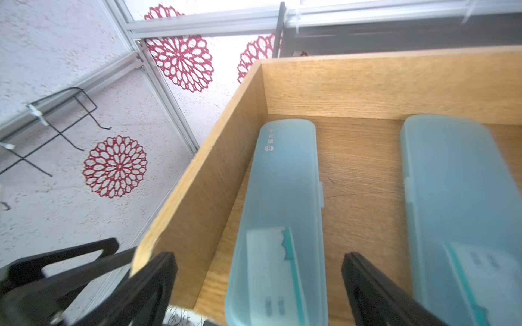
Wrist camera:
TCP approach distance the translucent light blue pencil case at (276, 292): 1.5cm
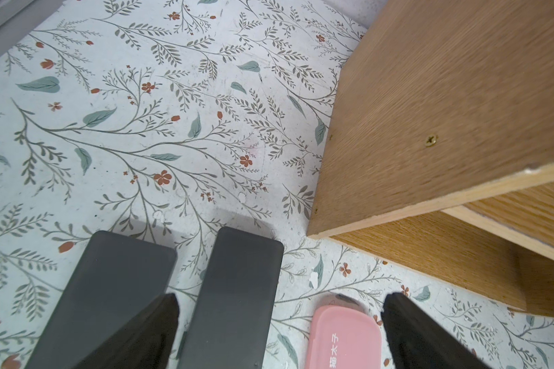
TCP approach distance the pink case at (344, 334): 7.4cm
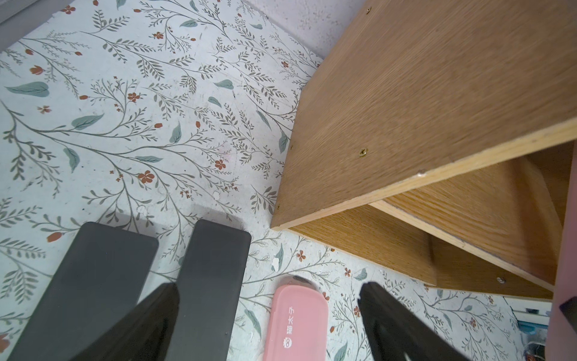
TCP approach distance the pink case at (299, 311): 9.0cm
